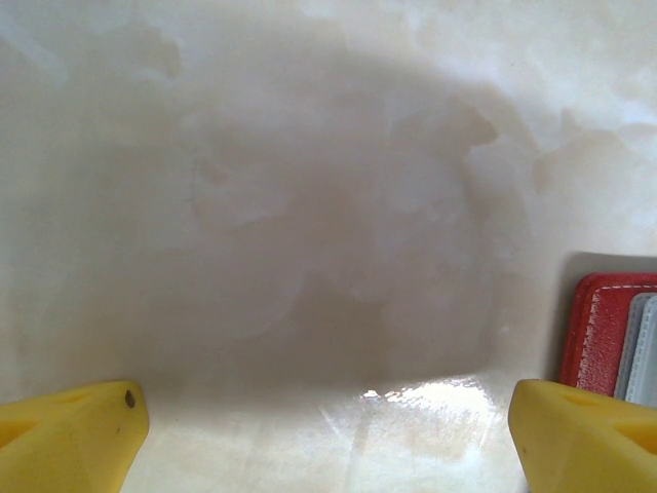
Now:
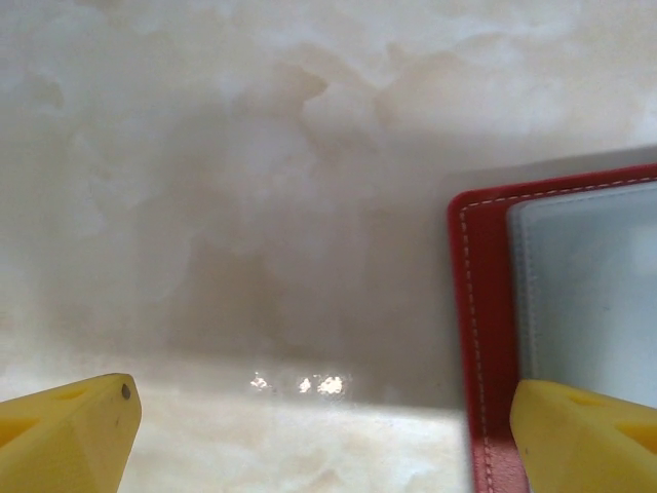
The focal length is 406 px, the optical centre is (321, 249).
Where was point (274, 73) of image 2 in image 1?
[448, 107]
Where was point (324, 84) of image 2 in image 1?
[494, 133]
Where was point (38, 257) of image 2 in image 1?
[92, 261]
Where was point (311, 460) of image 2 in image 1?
out of view
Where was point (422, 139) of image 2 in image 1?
[568, 211]
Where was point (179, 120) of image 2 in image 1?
[327, 131]
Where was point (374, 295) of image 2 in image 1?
[484, 357]
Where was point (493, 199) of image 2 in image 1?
[618, 282]
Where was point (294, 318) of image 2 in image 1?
[399, 373]
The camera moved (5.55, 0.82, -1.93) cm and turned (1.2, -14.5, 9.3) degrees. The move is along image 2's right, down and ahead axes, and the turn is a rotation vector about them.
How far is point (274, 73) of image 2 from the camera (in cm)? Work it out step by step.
In image 1: (448, 107)
Lens distortion: small
With the camera's turn undone = (448, 107) rotated by (-1.2, 14.5, -9.3) degrees = (543, 71)
Parallax in x = 543 - 274 = 269 px
Pixels from centre = 543 - 321 = 222 px
Depth = (focal length * move right - pixels from centre * move ahead) / parallax = (406 * 5.55 - 222 * (-1.93)) / 269 = (2253.3 - (-428.46)) / 269 = 2681.76 / 269 = 10.0 cm
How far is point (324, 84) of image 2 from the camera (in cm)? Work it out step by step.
In image 1: (494, 133)
Lens distortion: small
With the camera's turn undone = (494, 133) rotated by (-1.2, 14.5, -9.3) degrees = (606, 86)
Parallax in x = 606 - 324 = 282 px
Pixels from centre = 606 - 321 = 285 px
Depth = (focal length * move right - pixels from centre * move ahead) / parallax = (406 * 5.55 - 285 * (-1.93)) / 282 = (2253.3 - (-550.05)) / 282 = 2803.35 / 282 = 9.9 cm
